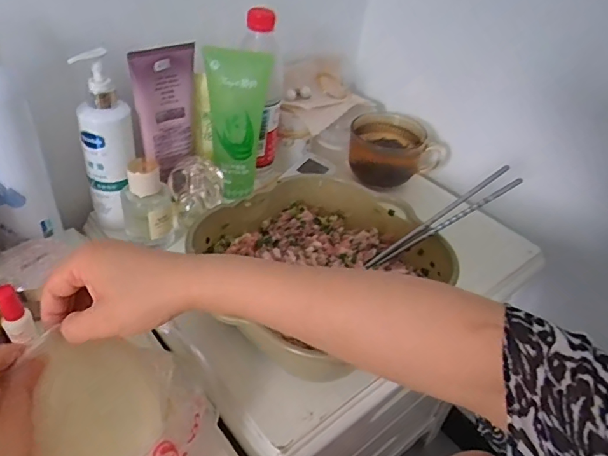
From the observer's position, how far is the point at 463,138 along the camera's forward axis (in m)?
0.849

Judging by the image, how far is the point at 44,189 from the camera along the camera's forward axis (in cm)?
48.6

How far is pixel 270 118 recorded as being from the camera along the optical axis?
1.992 feet

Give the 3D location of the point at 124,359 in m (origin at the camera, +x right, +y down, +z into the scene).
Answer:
(-0.131, 0.096, 0.353)

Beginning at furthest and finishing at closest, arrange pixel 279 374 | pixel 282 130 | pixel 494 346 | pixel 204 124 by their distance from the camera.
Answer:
1. pixel 282 130
2. pixel 204 124
3. pixel 279 374
4. pixel 494 346

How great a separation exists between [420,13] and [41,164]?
1.783ft

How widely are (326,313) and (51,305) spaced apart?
0.194 meters

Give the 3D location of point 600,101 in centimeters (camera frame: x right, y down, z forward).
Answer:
(33.2, -14.2, 55.5)

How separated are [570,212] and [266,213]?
0.593 metres

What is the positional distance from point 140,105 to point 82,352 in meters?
0.274

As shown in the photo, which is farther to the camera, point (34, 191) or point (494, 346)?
point (34, 191)

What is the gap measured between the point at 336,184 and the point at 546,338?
0.319m

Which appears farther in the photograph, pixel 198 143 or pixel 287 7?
pixel 287 7

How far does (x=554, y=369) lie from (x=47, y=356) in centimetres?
32.1

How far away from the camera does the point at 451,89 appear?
2.513ft

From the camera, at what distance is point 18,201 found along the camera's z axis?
46.4 centimetres

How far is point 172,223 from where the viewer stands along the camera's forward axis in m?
0.553

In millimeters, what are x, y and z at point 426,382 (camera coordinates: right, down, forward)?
(75, 95, 303)

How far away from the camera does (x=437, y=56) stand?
736mm

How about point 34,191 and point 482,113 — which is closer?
point 34,191

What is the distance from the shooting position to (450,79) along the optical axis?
750mm

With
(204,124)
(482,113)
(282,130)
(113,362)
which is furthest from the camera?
(482,113)

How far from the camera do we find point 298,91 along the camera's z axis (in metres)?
0.664
